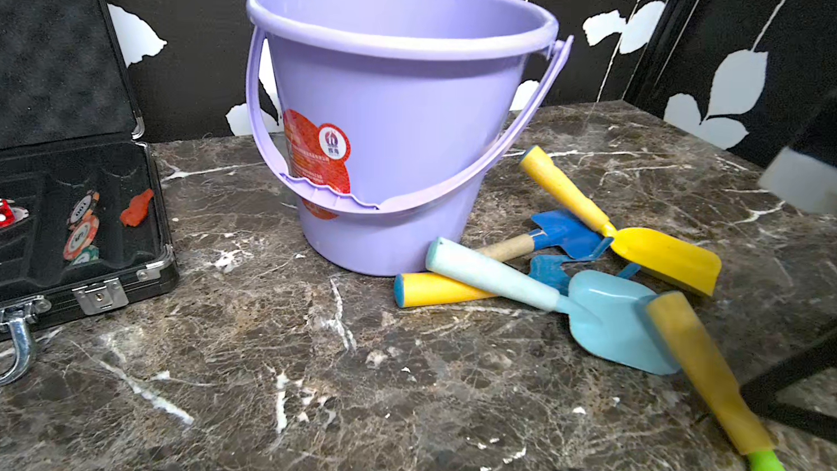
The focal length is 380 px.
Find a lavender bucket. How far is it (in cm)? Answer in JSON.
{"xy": [419, 119], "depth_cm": 22.2}
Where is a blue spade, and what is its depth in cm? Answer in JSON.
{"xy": [566, 233], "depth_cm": 37.1}
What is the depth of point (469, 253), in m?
0.282
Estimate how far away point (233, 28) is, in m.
0.468
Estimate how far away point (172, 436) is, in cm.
22.2
